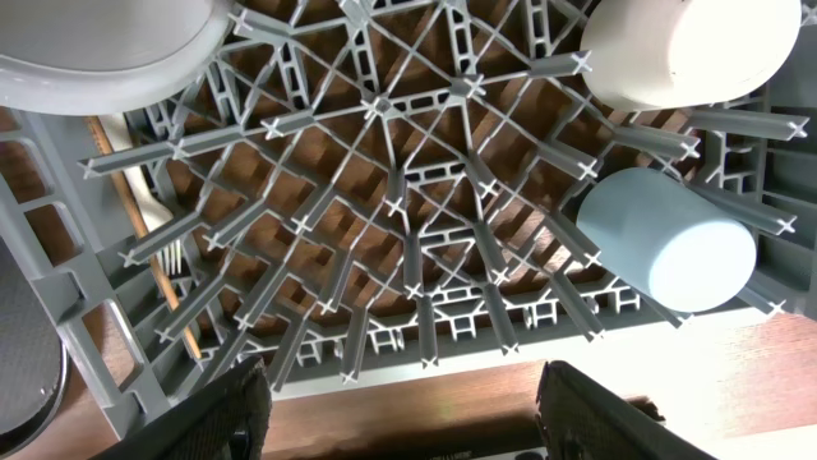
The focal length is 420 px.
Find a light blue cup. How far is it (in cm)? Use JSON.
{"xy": [670, 237], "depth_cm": 22.5}
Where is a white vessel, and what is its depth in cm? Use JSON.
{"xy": [683, 53], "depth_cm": 19.0}
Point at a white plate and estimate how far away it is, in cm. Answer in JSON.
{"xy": [104, 53], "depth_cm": 18.5}
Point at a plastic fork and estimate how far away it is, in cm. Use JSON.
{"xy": [153, 215], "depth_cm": 31.4}
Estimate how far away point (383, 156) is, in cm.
30.5
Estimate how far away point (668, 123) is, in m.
0.298
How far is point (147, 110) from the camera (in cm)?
28.0
